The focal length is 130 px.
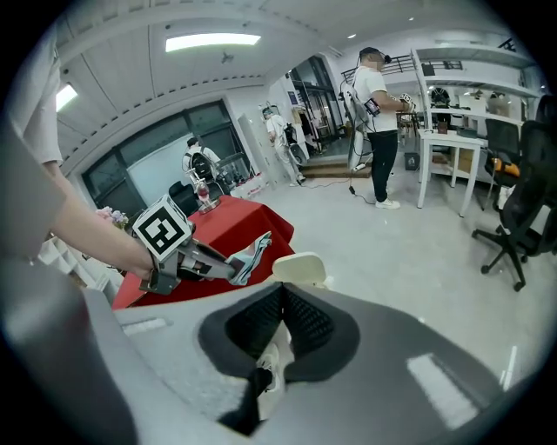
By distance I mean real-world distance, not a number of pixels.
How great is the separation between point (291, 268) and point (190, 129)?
354.3 centimetres

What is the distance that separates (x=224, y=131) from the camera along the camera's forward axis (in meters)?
2.744

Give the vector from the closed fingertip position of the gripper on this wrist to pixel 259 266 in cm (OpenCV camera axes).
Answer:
(-7.6, 13.0, 37.9)

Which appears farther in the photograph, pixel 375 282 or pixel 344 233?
pixel 344 233

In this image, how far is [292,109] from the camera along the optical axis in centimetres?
301.5

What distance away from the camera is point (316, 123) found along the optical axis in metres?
3.717

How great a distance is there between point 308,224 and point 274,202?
3.503ft

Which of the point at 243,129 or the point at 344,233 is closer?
the point at 344,233

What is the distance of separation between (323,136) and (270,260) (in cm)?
571.2

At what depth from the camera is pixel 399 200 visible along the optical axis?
4.217 feet

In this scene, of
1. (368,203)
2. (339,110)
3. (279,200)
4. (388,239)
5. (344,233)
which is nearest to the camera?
(388,239)

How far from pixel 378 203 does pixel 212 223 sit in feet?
5.480

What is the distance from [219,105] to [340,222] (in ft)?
12.307

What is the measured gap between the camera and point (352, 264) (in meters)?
0.950

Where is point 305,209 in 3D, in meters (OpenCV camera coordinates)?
(0.354, -0.129, 1.884)

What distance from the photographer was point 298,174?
280.8cm

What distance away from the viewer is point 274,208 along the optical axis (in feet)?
7.542

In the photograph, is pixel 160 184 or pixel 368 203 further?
pixel 160 184

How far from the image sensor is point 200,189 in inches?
21.60

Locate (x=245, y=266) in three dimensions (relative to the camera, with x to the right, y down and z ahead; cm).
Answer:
(-7.7, 10.4, 27.3)

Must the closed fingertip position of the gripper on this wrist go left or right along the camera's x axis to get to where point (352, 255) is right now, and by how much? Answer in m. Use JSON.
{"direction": "right", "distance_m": 0.610}

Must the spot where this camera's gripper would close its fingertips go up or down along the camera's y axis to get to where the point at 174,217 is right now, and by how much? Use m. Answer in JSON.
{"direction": "up", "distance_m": 0.055}

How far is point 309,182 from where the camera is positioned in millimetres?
2731

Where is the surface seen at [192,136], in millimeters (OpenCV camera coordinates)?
(-1995, -1868, 2351)

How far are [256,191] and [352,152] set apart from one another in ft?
7.605

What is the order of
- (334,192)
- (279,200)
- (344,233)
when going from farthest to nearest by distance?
1. (279,200)
2. (334,192)
3. (344,233)

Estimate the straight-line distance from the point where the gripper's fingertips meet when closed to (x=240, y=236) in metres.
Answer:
0.340
